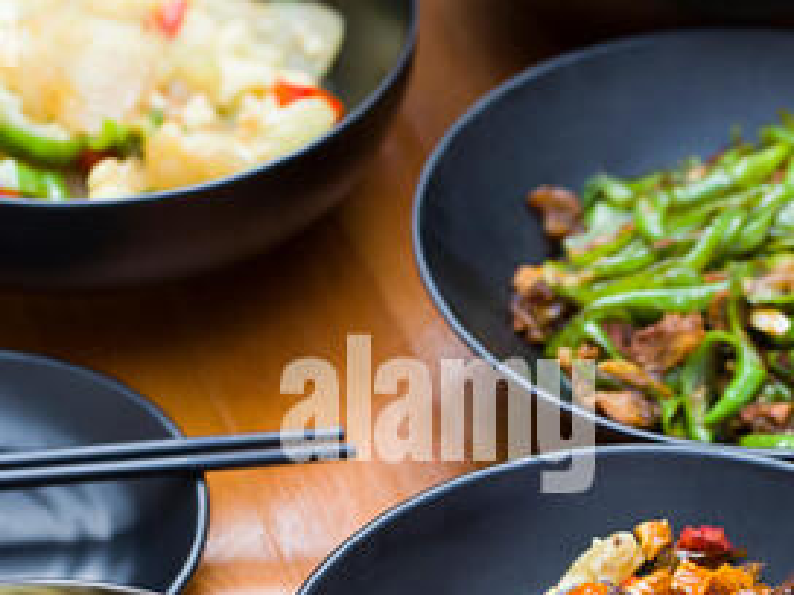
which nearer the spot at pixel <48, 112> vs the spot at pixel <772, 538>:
The spot at pixel <772, 538>
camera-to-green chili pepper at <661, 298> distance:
37 inches
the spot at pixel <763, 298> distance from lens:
37 inches
